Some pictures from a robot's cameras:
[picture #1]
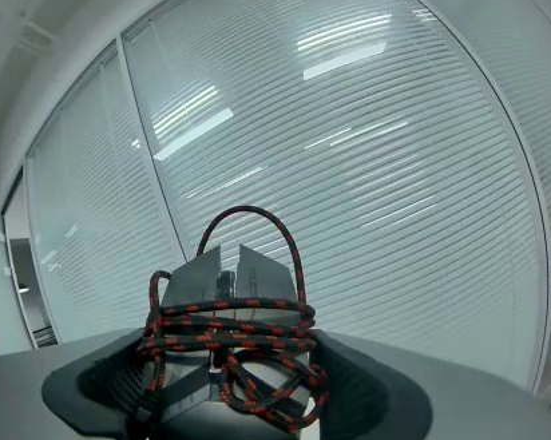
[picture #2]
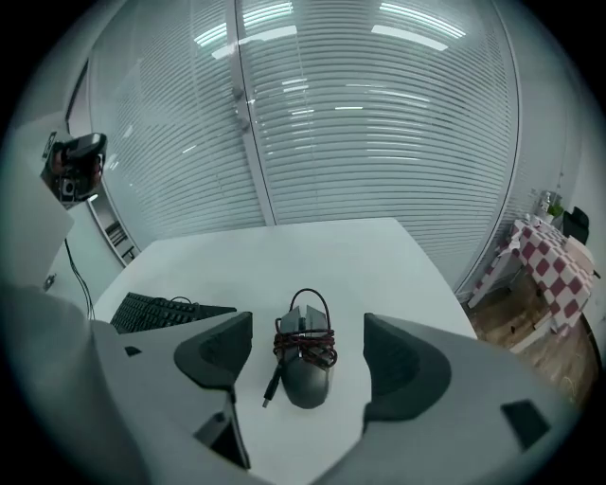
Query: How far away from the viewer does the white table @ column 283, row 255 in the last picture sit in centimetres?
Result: It's roughly 35.8 cm from the lens.
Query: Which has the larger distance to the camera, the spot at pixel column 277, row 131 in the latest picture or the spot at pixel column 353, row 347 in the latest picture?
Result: The spot at pixel column 277, row 131 in the latest picture, by depth.
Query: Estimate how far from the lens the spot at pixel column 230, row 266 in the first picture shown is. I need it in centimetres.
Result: About 57.6 cm from the camera.
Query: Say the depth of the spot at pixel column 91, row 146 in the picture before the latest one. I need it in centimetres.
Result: 67.4 cm, roughly.
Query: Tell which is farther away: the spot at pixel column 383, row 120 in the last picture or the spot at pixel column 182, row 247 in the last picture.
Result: Farther: the spot at pixel column 182, row 247 in the last picture
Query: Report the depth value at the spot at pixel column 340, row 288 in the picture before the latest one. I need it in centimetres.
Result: Close to 54.2 cm.
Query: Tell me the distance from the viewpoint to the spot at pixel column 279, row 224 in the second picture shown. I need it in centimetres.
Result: Its depth is about 47.9 cm.
